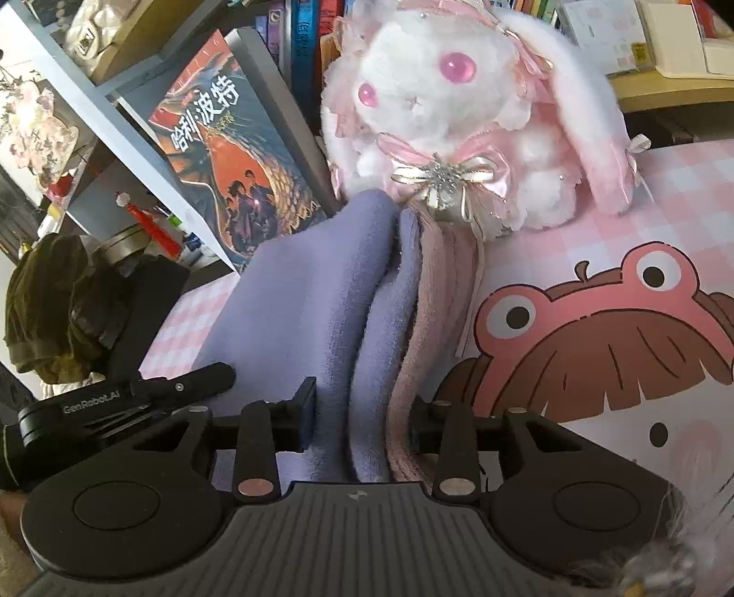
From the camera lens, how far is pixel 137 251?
568mm

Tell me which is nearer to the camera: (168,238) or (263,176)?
(263,176)

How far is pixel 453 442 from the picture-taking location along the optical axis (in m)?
0.073

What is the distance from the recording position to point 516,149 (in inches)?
6.43

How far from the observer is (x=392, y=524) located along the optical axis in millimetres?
48

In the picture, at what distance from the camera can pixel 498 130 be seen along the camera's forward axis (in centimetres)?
15.9

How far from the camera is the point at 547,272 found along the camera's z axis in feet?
0.594

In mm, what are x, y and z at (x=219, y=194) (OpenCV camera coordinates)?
(-137, -113, 316)

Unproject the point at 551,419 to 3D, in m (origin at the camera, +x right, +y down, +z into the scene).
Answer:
(0.090, 0.052, 0.133)

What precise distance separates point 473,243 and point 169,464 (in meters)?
0.202

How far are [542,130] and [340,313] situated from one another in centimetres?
14.9

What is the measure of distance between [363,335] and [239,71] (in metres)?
0.225

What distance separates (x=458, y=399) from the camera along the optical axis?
16.8cm

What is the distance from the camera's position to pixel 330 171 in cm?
26.6

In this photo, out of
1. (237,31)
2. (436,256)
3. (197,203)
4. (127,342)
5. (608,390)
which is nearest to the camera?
(608,390)

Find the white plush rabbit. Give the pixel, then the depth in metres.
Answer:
(459,120), 0.164 metres

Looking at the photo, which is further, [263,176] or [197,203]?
[197,203]

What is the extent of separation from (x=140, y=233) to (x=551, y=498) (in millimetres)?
713
